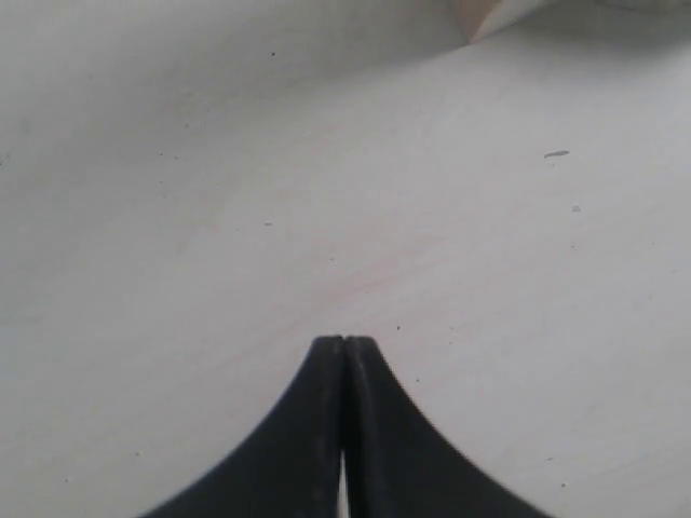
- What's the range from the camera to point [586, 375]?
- Approximately 0.293 m.
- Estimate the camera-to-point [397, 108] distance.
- 0.296 m or so.
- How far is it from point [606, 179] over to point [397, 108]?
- It's about 0.122 m.
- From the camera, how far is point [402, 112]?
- Roughly 0.296 m from the viewpoint.
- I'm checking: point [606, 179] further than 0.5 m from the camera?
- No
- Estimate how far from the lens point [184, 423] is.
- Roughly 0.291 m from the viewpoint.
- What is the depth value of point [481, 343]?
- 0.293 m or so.
